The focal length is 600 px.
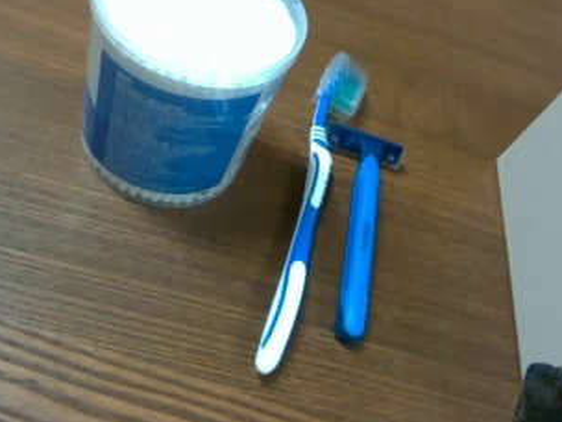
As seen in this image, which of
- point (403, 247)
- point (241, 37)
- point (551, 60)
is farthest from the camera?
point (551, 60)

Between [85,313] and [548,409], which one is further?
[85,313]

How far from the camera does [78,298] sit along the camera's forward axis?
8.76 inches

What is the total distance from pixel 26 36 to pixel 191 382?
0.190 metres

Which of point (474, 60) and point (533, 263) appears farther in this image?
point (474, 60)

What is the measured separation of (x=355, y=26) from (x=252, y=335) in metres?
0.227

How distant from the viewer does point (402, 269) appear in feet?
0.922

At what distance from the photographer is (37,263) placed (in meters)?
0.225

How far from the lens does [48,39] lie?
0.291m

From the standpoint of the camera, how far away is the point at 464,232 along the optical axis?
0.309 meters

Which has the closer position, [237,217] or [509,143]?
[237,217]

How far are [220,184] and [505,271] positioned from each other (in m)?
0.146

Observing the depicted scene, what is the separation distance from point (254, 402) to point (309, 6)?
25.5 centimetres

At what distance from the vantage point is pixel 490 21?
43.8cm

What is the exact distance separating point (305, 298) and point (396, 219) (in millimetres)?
71

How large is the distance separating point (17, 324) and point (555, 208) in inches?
9.35

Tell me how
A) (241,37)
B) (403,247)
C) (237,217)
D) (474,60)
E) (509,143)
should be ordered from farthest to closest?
(474,60)
(509,143)
(403,247)
(237,217)
(241,37)

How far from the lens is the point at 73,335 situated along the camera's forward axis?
21.4cm

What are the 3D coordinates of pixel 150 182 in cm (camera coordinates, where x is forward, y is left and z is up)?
(24.4, 5.4, 1.2)

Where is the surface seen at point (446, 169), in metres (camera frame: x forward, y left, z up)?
(0.331, -0.088, 0.023)

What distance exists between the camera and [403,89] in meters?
0.359

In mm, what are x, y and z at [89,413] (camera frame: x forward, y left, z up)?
(202, 65, -68)

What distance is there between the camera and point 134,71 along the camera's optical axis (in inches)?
7.77
